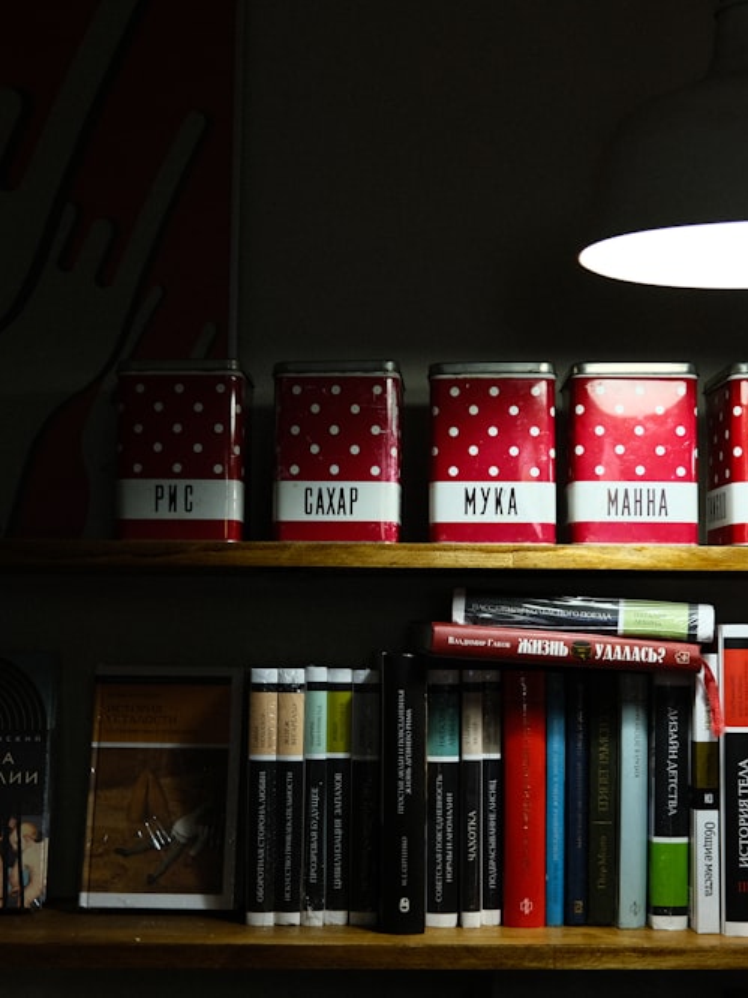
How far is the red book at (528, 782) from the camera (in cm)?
158.9
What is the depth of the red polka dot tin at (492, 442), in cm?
156.6
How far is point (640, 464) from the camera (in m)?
1.569
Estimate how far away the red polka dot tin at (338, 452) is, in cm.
157.0
